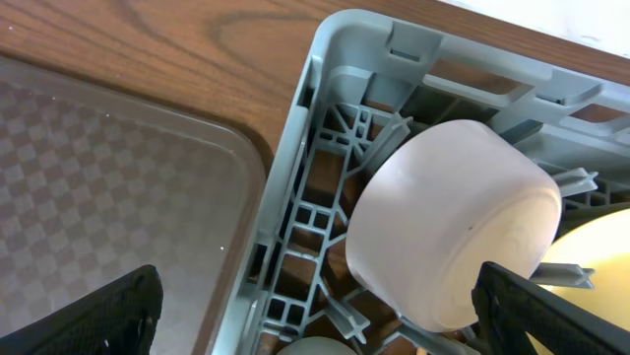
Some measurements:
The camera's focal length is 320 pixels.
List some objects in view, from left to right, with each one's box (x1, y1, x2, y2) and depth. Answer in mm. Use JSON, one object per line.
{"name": "gray tray", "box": [0, 59, 265, 354], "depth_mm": 241}
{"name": "gray dish rack", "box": [214, 10, 630, 354], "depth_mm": 226}
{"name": "white bowl", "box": [346, 120, 561, 331], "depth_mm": 136}

